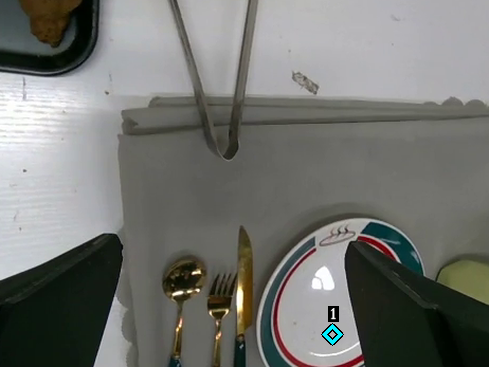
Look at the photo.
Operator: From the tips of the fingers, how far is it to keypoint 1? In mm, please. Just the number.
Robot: 343
